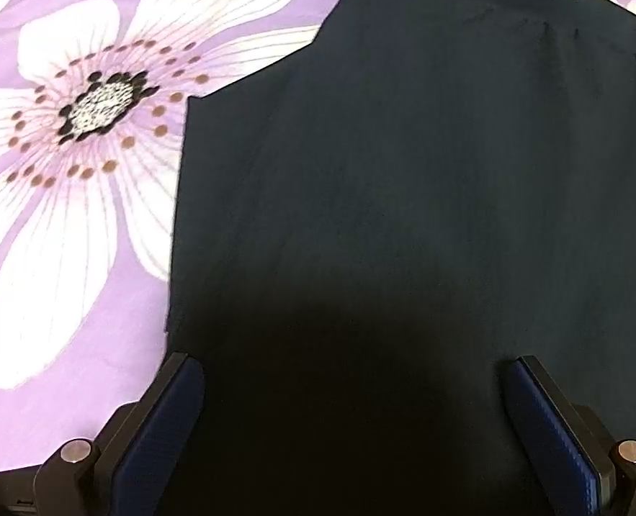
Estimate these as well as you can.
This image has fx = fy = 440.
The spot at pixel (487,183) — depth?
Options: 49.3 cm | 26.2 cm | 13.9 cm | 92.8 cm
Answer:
13.9 cm
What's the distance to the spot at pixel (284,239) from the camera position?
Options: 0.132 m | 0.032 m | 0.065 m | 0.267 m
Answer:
0.132 m
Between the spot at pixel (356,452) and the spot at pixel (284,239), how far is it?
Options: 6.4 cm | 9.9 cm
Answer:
6.4 cm
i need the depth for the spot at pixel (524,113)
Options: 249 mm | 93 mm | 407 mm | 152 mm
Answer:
152 mm
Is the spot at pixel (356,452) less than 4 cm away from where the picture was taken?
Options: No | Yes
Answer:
No
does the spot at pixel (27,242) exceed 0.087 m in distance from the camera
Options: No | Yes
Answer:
Yes
